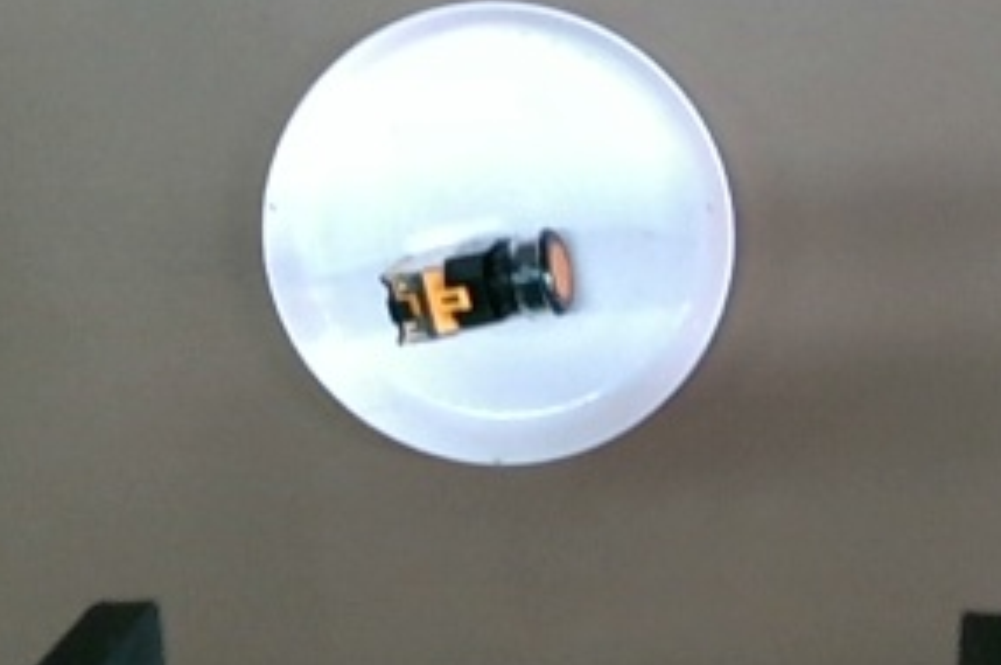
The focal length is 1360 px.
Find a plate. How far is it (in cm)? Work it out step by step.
Location: (481, 127)
Opposite edges: (332, 66), (664, 398)
Size in pixels = sqrt((664 - 332)^2 + (398 - 66)^2) = 470 px
Physical size ≈ 18.5 cm
Distance = focal length * physical size / size in pixels = 1360 * 18.5 / 470 = 53.5 cm
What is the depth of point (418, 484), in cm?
56.5
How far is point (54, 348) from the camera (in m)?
0.56
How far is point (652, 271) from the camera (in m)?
0.55
